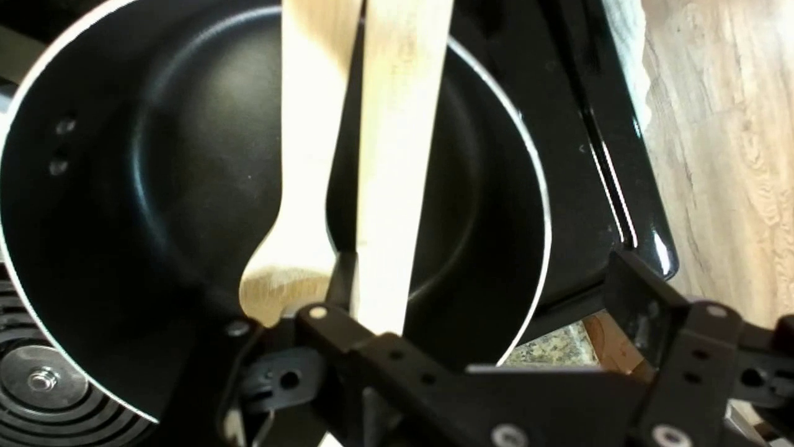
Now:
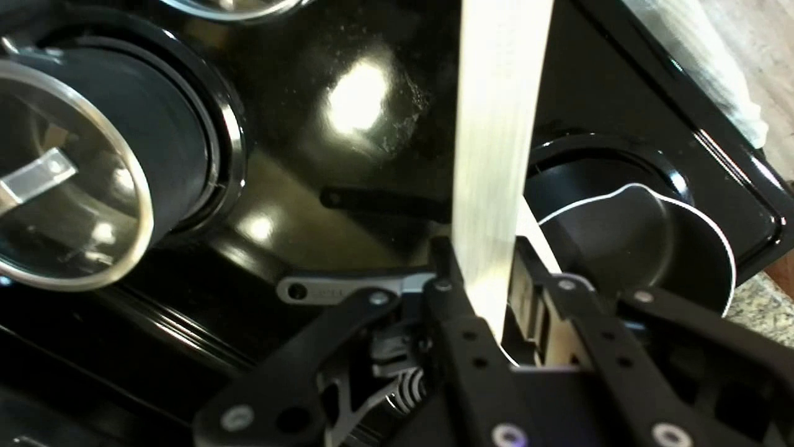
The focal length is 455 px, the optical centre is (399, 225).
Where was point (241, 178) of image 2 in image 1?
out of view
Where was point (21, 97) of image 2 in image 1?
out of view
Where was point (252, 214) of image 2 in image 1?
out of view
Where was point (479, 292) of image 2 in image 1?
moved
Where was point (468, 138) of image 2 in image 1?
moved
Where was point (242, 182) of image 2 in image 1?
out of view
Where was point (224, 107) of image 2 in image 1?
out of view
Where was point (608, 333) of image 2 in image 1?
on the gripper
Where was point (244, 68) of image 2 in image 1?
out of view
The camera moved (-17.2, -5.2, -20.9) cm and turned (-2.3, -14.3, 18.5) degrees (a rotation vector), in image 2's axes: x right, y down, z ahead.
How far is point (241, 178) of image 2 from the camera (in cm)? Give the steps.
Match in image 1: out of view, so can't triangulate
Estimated depth ≈ 45.4 cm
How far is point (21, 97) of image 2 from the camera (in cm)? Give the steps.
Match in image 1: out of view, so can't triangulate
Estimated depth ≈ 32.9 cm
